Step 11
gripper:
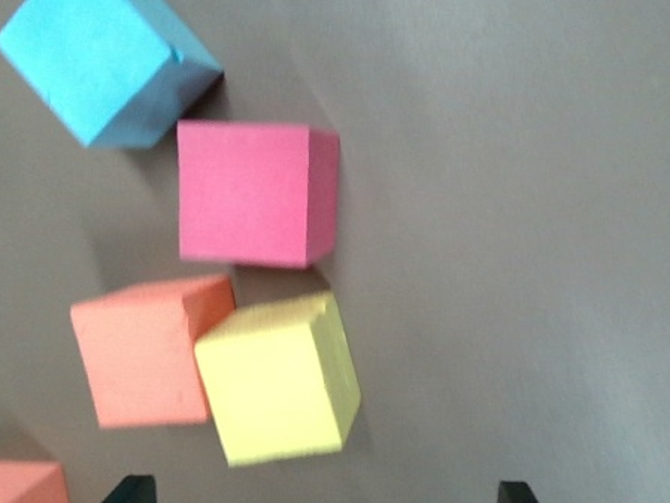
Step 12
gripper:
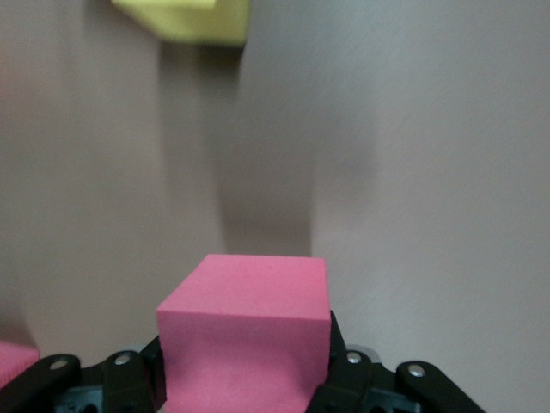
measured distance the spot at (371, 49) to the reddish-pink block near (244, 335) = 19.3 cm
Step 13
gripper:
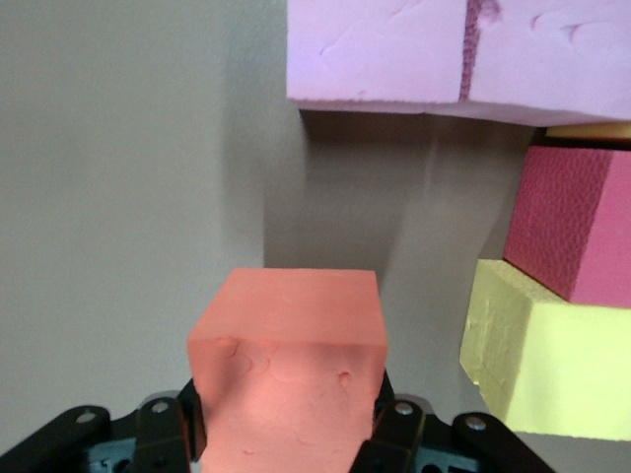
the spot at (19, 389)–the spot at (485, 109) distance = 30.1 cm
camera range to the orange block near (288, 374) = 12.1 cm
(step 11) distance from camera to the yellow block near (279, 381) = 26.9 cm
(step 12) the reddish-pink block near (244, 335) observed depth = 11.1 cm
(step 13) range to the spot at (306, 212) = 20.1 cm
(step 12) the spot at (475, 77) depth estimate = 20.7 cm
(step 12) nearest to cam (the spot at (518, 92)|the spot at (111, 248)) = the spot at (518, 92)
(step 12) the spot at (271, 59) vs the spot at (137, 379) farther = the spot at (271, 59)
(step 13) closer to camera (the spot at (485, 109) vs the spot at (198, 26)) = the spot at (485, 109)
